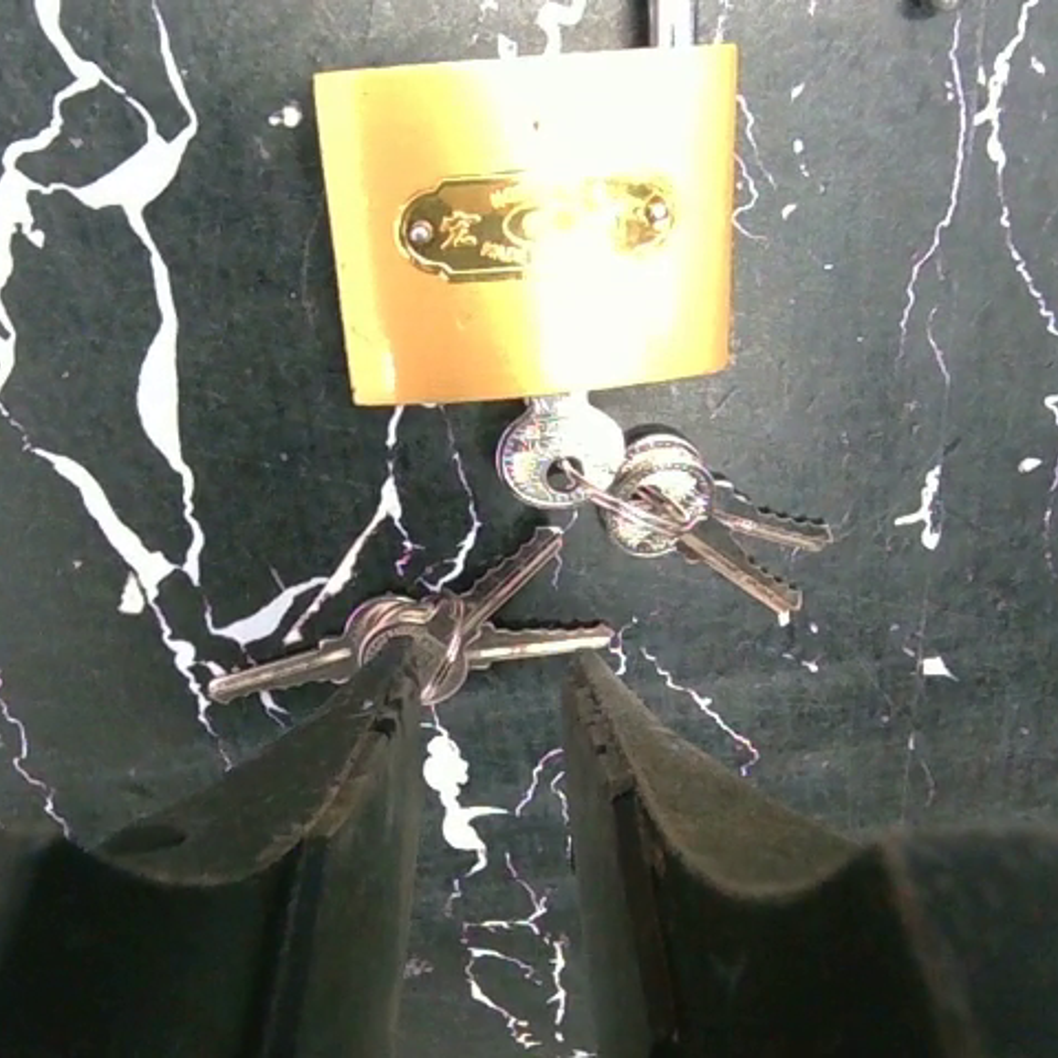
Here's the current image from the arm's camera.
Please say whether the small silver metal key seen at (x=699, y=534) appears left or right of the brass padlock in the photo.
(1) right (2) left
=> 1
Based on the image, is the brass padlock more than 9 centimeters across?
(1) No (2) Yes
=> 1
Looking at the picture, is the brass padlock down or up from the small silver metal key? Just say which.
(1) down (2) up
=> 2
